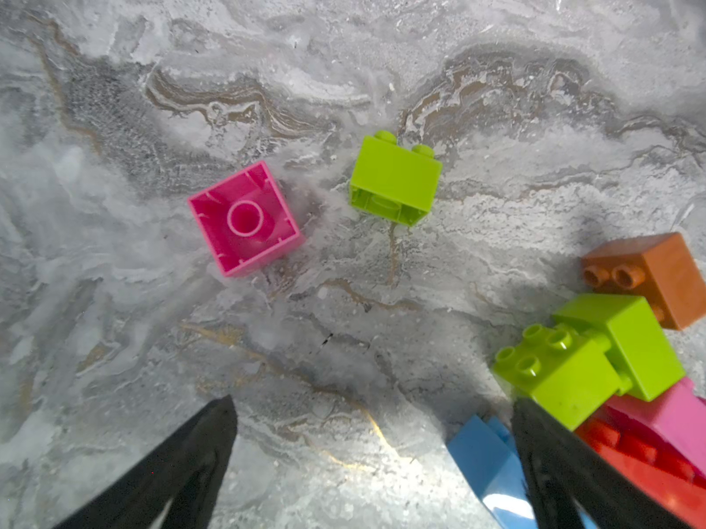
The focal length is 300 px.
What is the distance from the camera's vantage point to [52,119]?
140 millimetres

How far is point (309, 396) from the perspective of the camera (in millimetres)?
135

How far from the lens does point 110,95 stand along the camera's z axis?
141 mm

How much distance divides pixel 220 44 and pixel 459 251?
0.487 ft

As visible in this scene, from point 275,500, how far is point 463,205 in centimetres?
14.9

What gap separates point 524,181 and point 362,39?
0.348 ft

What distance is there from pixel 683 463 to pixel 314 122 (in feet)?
0.652

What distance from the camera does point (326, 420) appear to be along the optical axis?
13.4cm

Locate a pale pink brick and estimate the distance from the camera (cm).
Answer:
(684, 426), 10.5 cm

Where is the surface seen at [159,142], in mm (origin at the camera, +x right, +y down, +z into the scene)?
(-88, -53, 140)

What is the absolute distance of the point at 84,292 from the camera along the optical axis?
5.37 inches

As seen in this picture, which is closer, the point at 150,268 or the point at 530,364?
the point at 530,364

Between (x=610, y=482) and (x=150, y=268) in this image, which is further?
(x=150, y=268)

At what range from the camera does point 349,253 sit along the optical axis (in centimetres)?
13.8

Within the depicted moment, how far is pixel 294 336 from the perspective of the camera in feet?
0.447

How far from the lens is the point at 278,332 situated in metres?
0.136

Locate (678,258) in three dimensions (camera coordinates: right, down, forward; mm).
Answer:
(128, -2, 107)
